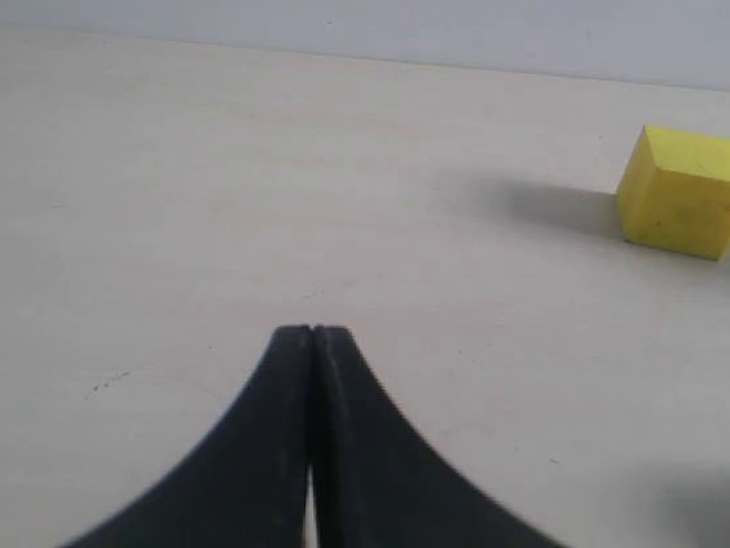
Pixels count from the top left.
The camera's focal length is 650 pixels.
the bright yellow cube sideways correction	right: 230mm
fingertip approach distance the bright yellow cube	291mm
